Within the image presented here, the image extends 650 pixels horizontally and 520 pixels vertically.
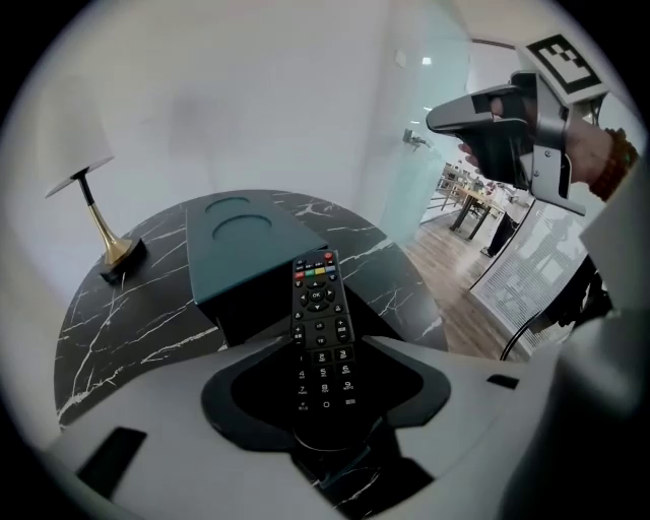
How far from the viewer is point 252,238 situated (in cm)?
17.6

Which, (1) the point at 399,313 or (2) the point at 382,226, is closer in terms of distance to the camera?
(1) the point at 399,313

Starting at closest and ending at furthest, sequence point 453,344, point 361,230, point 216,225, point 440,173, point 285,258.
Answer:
point 285,258 < point 216,225 < point 361,230 < point 453,344 < point 440,173

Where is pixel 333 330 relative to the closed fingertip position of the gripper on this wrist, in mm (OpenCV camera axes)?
(-2, -3, -4)

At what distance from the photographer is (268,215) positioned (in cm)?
21.7

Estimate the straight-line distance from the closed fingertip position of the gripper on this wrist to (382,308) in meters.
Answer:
0.121

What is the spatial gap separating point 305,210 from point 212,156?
1.237ft

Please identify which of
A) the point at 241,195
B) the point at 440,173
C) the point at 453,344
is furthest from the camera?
the point at 440,173

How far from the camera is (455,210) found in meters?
3.177

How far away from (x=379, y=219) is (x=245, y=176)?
80.6 cm

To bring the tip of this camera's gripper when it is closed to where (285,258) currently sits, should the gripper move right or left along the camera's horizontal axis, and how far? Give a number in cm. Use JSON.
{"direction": "left", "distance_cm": 4.9}

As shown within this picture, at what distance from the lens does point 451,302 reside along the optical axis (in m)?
1.178

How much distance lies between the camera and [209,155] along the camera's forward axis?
1.215 ft

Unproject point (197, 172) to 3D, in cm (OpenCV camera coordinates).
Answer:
(-42.1, -29.4, 37.7)

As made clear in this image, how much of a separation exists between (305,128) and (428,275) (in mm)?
1601

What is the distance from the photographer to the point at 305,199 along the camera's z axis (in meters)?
0.458

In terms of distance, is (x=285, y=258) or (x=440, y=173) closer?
(x=285, y=258)

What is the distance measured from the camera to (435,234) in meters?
2.088

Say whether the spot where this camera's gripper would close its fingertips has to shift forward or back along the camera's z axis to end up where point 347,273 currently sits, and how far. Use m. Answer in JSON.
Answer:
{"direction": "forward", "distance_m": 0.137}

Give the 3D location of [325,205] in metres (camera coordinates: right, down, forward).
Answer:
(0.001, -0.164, 0.438)

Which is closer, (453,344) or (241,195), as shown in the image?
(241,195)

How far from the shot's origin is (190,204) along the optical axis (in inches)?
15.20

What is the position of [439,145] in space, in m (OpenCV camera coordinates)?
(0.871, -0.884, 0.844)

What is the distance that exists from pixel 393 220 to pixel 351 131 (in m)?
0.713

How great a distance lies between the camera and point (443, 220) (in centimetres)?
258.6

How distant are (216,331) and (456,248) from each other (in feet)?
9.070

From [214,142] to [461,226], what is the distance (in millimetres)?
3795
